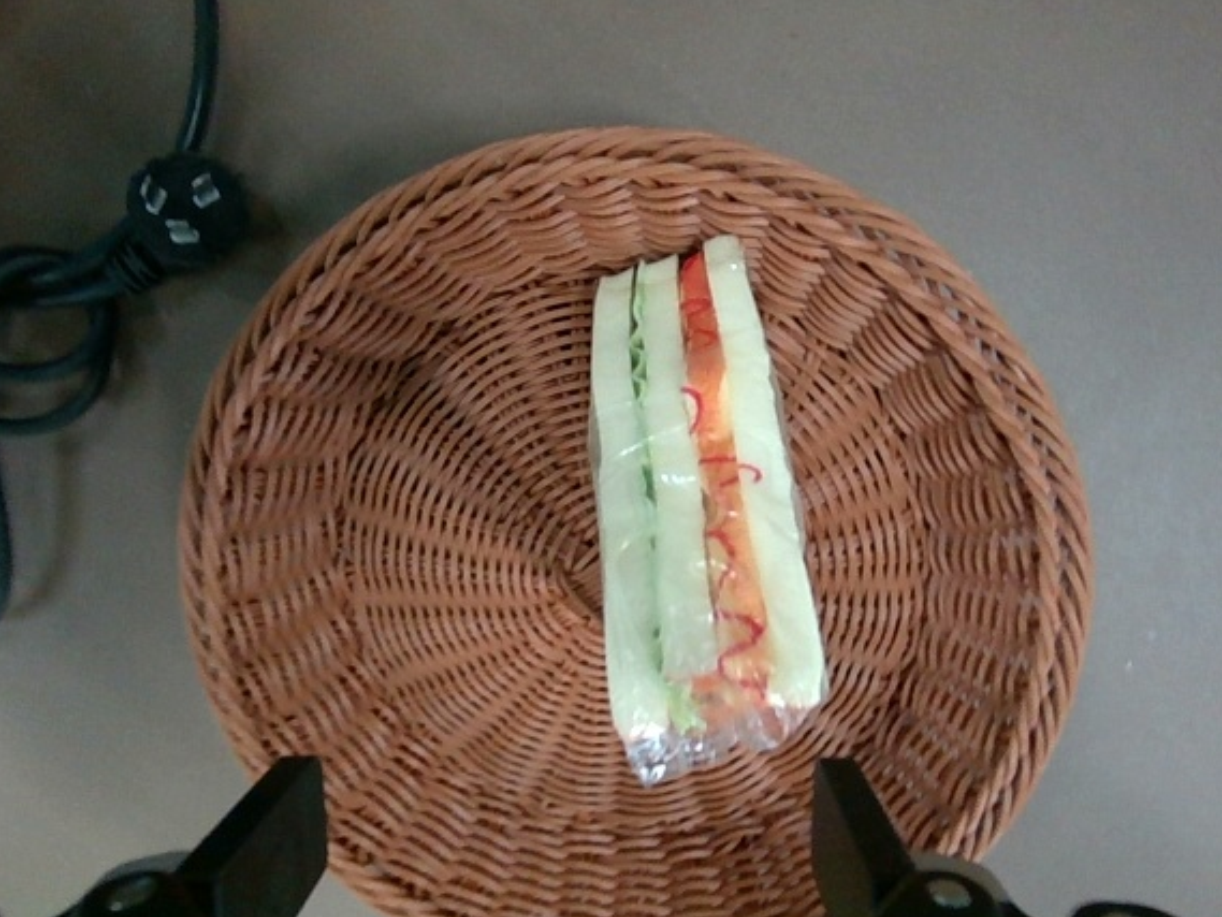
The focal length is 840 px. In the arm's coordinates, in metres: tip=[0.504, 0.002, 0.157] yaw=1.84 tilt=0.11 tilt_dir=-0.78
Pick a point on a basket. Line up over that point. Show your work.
Basket: at (389, 527)
Where the gripper would land: (597, 699)
Error right in the image ≈ -0.093 m
Error up in the image ≈ 0.011 m
Image right, in the arm's axes = (cos(yaw), sin(yaw)) = (cos(1.84), sin(1.84)) = (-0.266, 0.964)
Image up, in the arm's axes = (-sin(yaw), cos(yaw)) = (-0.964, -0.266)
Move = error right × image right + error up × image up = -0.093 × (-0.266, 0.964) + 0.011 × (-0.964, -0.266) = (0.014, -0.093) m
Target = tip + move = (0.504, 0.002) + (0.014, -0.093) = (0.518, -0.091) m
Length of the move = √(0.014² + (-0.093)²) = 0.094 m
Lined up to begin with (within 0.02 m)? 0.094 ≥ 0.02, so no
